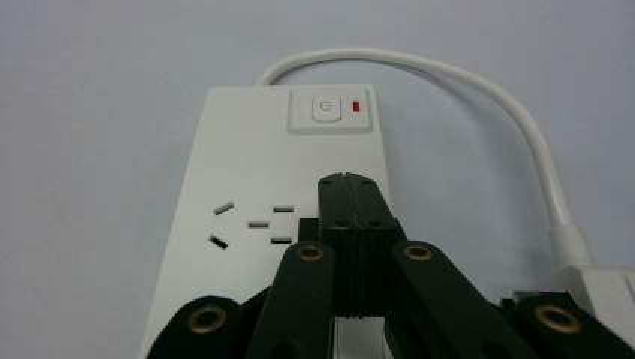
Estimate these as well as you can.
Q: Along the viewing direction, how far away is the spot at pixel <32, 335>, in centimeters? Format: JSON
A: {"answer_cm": 13}
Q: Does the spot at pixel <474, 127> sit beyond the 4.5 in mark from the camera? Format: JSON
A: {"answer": true}
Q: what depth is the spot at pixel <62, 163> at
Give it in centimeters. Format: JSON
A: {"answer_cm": 17}
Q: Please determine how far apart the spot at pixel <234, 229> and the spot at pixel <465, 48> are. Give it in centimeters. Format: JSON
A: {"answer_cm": 19}
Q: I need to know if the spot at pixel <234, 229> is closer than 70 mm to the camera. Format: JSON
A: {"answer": false}
